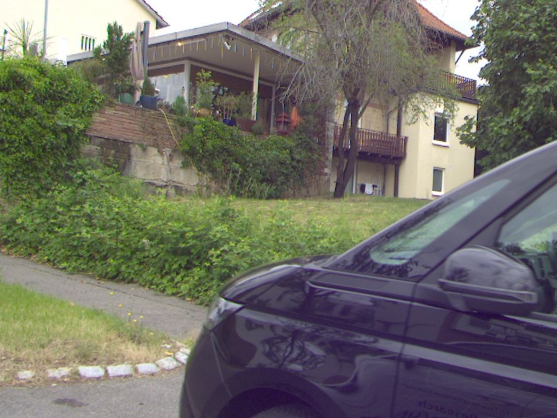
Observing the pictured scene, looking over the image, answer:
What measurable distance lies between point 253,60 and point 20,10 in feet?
42.4

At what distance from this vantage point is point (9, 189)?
1137cm

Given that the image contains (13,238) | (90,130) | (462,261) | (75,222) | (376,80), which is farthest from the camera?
(376,80)

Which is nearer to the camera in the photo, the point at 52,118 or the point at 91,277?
the point at 91,277

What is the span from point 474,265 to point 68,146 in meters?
11.3

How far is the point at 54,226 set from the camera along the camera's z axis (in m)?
11.0

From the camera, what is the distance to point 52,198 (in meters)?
11.7

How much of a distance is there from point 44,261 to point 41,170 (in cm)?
231

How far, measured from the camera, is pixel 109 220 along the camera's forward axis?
388 inches

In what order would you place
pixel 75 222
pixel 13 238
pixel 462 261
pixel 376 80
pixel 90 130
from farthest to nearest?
pixel 376 80
pixel 90 130
pixel 13 238
pixel 75 222
pixel 462 261

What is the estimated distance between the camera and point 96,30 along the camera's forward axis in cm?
2794

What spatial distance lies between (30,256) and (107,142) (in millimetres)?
3330

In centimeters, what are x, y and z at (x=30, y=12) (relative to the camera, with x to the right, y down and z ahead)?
(-971, -757, 2619)

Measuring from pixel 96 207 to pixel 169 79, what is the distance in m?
9.67

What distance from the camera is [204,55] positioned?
17700 mm

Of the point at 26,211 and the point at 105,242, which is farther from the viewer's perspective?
the point at 26,211

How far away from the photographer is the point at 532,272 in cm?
188

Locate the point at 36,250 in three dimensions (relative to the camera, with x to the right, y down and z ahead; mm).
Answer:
(-3813, 646, 10500)

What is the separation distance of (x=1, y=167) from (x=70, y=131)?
1.33 meters

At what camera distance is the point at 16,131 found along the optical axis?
11214 mm

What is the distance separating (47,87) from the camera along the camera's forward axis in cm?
1152

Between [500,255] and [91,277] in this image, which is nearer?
[500,255]

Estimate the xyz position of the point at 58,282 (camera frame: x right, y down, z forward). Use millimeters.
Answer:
(-2767, 912, 8357)
